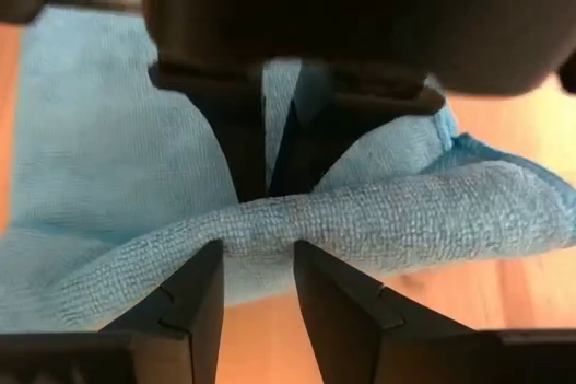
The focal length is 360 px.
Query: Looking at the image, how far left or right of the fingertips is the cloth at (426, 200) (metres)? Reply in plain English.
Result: Measured sideways from the fingers, the position of the cloth at (426, 200) is 0.052 m right.
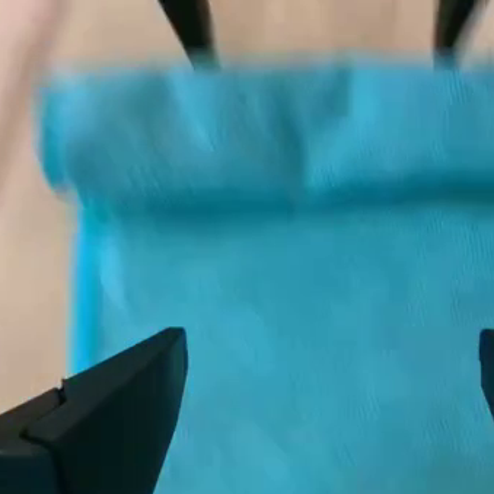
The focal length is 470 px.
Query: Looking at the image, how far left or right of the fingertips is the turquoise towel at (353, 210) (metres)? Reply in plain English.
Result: Measured sideways from the fingers, the position of the turquoise towel at (353, 210) is 0.011 m right.
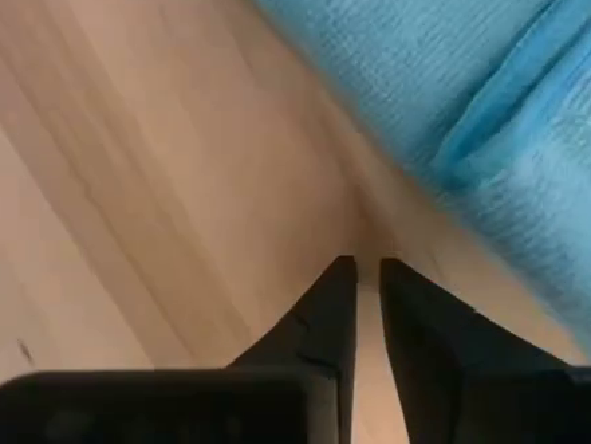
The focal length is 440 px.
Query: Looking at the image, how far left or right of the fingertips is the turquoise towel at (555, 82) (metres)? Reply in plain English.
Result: Measured sideways from the fingers, the position of the turquoise towel at (555, 82) is 0.040 m right.
